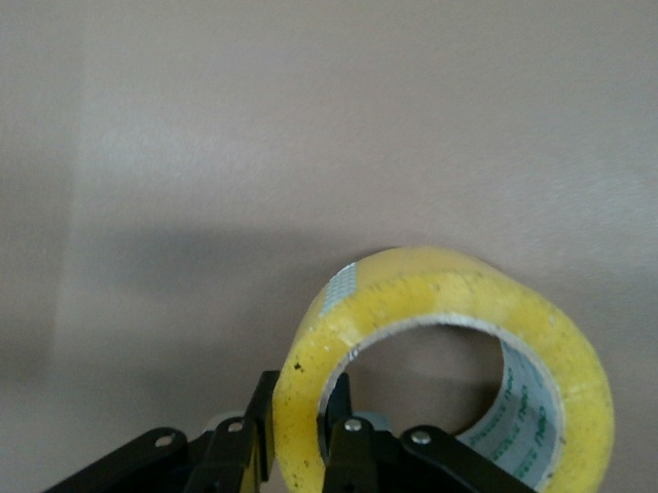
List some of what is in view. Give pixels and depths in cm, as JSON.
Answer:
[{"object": "tape", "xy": [451, 297], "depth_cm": 12.2}]

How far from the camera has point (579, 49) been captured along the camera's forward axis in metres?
0.16

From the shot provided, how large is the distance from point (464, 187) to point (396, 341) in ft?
0.24

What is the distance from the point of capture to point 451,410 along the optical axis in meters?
0.18

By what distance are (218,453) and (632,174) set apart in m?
0.18

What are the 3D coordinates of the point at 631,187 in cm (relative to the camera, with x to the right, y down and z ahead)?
(12.4, -2.5, 16.3)

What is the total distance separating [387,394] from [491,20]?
17.1 centimetres

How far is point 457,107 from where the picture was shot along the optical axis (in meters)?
0.17

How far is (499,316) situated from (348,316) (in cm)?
4.6

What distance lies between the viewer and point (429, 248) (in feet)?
0.56

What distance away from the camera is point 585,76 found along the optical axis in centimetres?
16.4

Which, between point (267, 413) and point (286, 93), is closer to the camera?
point (267, 413)

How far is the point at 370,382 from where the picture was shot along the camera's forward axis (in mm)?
183

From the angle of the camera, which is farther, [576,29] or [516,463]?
[576,29]

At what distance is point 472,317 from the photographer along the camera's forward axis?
4.79 inches

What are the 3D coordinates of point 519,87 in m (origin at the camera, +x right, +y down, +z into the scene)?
(0.080, -0.068, 0.168)

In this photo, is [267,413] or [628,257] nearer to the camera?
[267,413]

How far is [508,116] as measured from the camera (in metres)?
0.17
